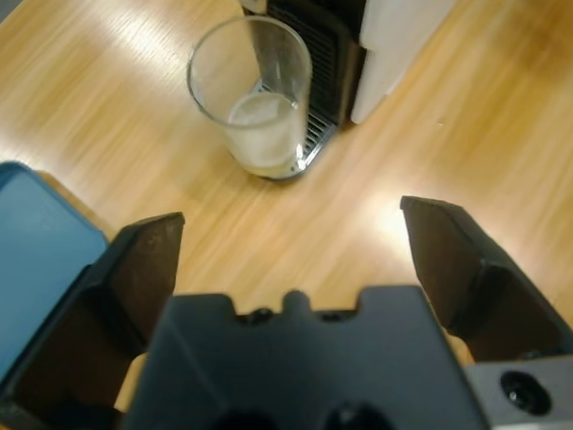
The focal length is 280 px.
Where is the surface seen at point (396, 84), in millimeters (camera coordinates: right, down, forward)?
(107, -126, 281)

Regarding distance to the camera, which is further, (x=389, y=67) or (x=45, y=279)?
(x=45, y=279)

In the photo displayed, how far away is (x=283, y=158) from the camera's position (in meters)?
0.218

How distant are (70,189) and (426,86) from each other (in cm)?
36.1

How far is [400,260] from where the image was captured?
0.800ft

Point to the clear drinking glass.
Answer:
(251,93)

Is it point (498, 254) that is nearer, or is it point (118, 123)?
point (498, 254)

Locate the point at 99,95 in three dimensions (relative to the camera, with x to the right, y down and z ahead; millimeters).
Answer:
(-193, -123, 301)

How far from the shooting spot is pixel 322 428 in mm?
37

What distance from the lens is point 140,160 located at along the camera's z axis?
11.07 inches

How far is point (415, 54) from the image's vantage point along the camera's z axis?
11.06 inches

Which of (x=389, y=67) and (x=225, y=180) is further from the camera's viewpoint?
(x=225, y=180)

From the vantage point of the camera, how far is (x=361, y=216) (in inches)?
10.04

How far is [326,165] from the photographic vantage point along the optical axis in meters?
0.268

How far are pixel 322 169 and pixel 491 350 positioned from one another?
0.697ft

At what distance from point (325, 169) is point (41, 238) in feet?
0.910

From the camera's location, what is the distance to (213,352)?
0.153ft

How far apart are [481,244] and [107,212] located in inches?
11.69
